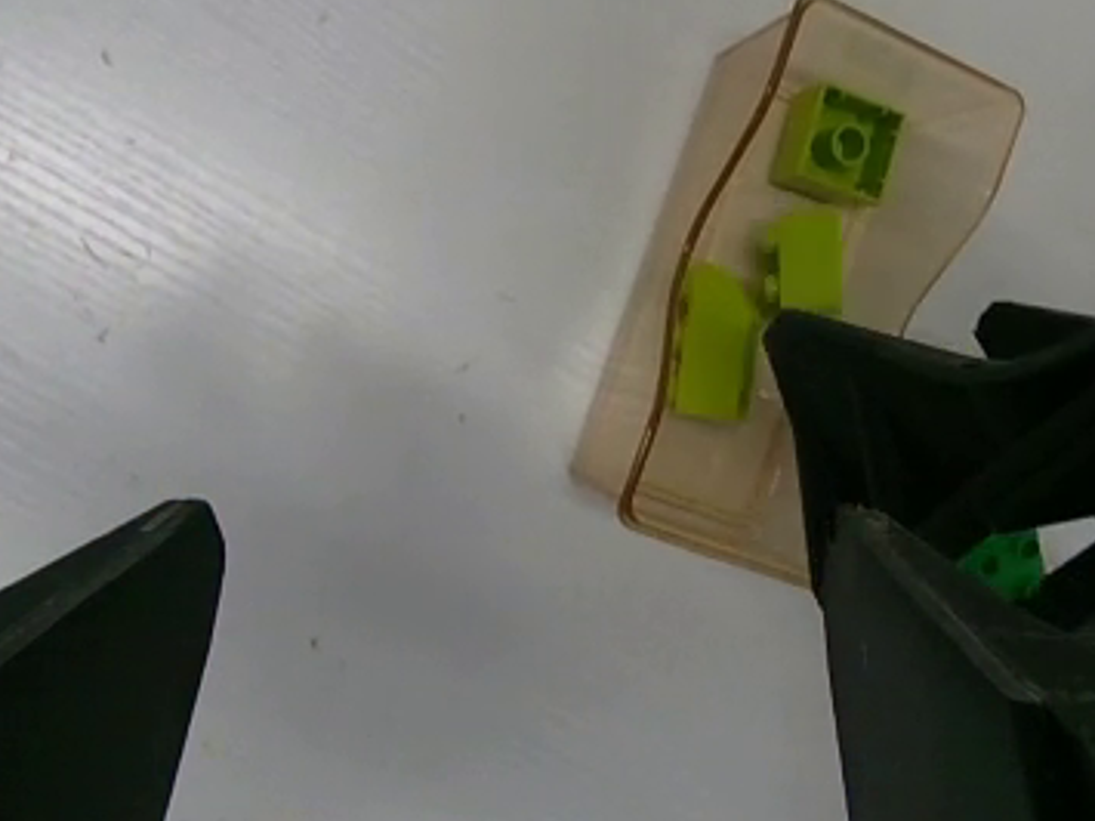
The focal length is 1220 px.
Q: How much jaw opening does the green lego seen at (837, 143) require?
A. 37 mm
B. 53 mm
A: A
